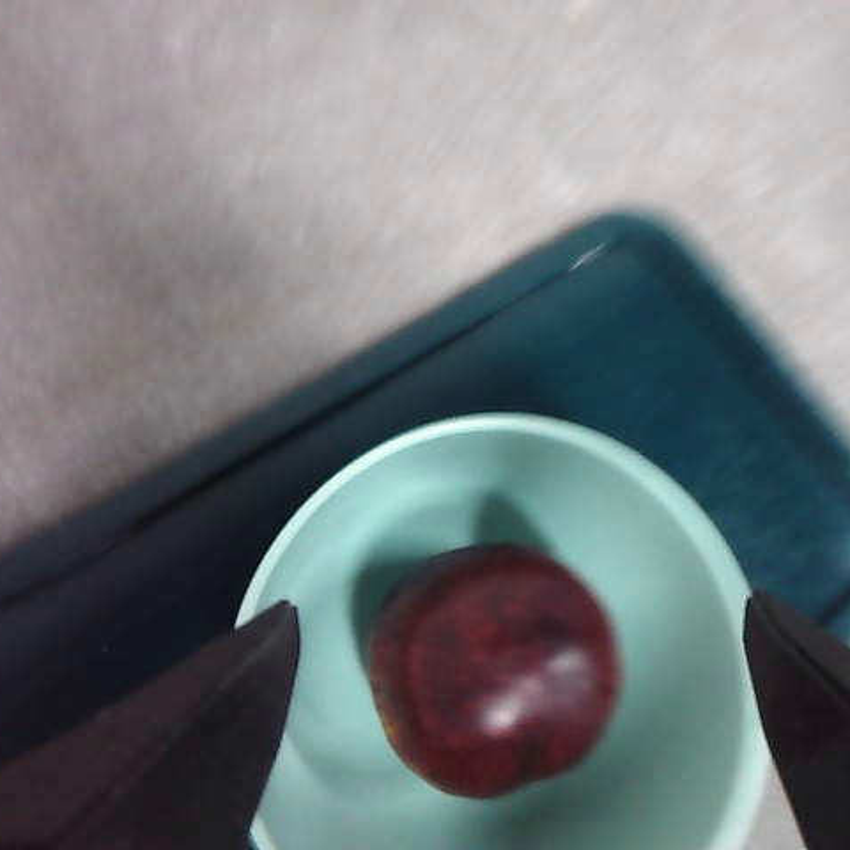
how far the red apple from gripper fingers
(a) 39 mm (b) 146 mm (c) 75 mm

c

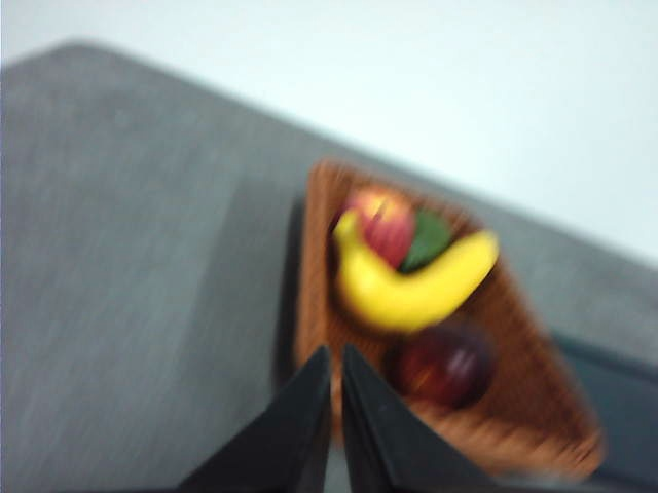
how far the red apple near (444, 365) from gripper fingers
(a) 186 mm (b) 119 mm (c) 49 mm (d) 76 mm

a

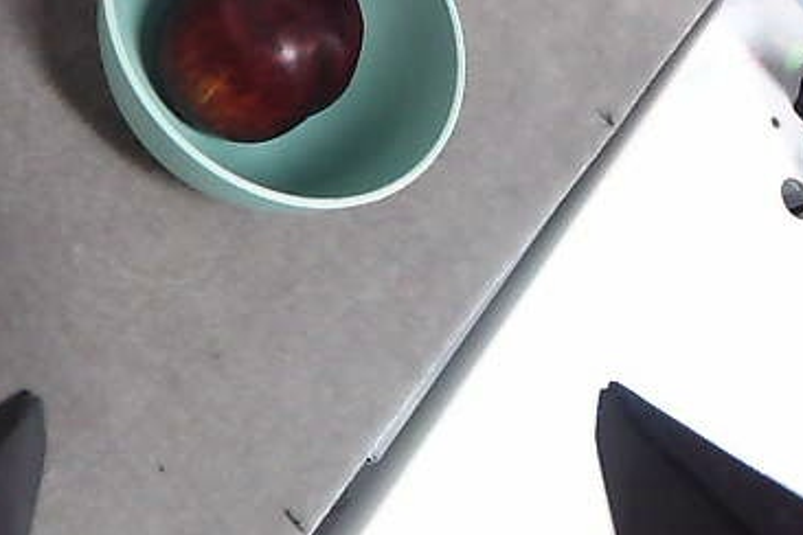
how far the red apple from gripper fingers
(a) 129 mm (b) 91 mm (c) 256 mm (d) 181 mm

d

